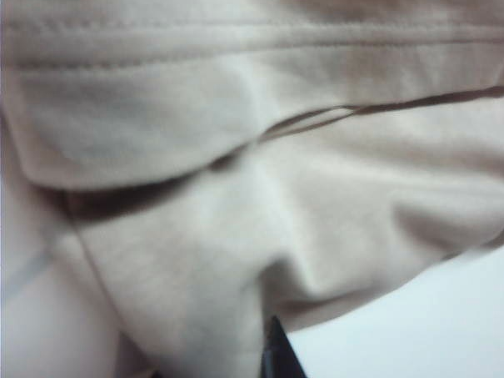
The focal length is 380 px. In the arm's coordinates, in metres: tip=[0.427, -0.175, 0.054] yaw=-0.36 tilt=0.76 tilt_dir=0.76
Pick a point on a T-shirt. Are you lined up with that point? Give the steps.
T-shirt: pixel (274, 227)
Spot straight below the gripper: (236, 330)
Offset right in the picture ≈ 0.009 m
Offset up in the picture ≈ 0.026 m
Picture right, in the arm's axes = (cos(yaw), sin(yaw)) = (cos(-0.36), sin(-0.36)) = (0.936, -0.352)
Picture up, in the arm's axes = (-sin(yaw), cos(yaw)) = (0.352, 0.936)
Move = offset right × picture right + offset up × picture up = 0.009 × (0.936, -0.352) + 0.026 × (0.352, 0.936) = (0.018, 0.021) m
Target = tip + move = (0.427, -0.175) + (0.018, 0.021) = (0.445, -0.154) m
Length of the move = √(0.018² + 0.021²) = 0.028 m
Lined up (within 0.02 m)? 0.028 ≥ 0.02, so no
